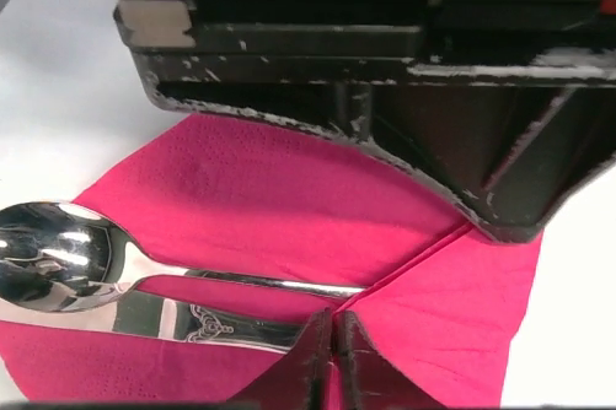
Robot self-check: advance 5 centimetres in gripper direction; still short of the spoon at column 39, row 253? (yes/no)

no

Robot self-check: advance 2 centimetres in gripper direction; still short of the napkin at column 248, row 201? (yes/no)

yes

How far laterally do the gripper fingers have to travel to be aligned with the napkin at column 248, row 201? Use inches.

It comes to 1.1 inches left.

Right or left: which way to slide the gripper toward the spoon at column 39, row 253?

Left, no doubt.

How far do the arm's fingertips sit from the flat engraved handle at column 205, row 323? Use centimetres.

It measures 4.9 centimetres.

